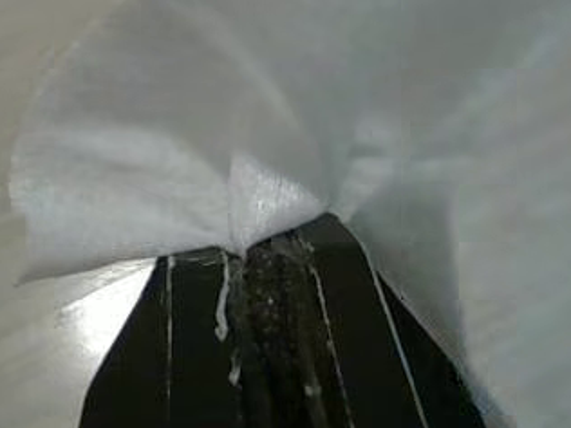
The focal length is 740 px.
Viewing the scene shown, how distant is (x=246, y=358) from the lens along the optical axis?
0.229 ft

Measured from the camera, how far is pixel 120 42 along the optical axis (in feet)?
0.32

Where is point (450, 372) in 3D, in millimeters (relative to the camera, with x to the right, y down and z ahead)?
(14, 14, 68)

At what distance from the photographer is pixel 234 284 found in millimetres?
84

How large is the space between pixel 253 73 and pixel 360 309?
0.04 metres

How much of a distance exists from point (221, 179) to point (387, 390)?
0.089 ft

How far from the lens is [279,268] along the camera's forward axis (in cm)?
8.7

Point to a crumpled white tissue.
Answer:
[315, 82]

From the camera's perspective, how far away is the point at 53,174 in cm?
9.1

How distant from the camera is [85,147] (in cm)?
9.2

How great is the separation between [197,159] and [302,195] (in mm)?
13

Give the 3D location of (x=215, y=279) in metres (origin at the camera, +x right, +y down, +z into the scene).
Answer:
(-0.008, 0.007, 0.084)

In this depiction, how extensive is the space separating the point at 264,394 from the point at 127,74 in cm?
5.2

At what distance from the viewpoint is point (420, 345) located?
0.233 feet

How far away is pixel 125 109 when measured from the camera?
94mm
